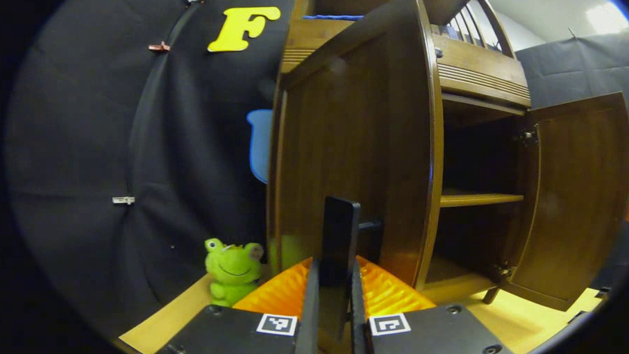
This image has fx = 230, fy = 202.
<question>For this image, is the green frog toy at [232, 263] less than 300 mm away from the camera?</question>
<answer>no</answer>
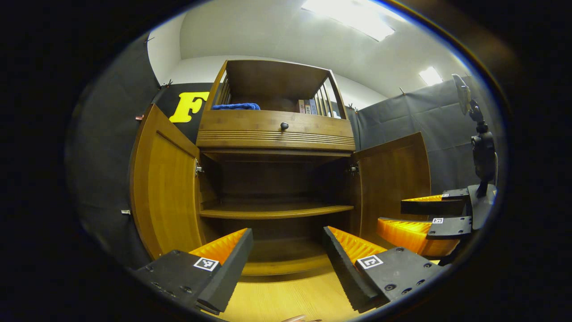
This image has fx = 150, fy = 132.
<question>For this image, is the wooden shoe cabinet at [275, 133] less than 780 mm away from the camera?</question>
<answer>yes</answer>
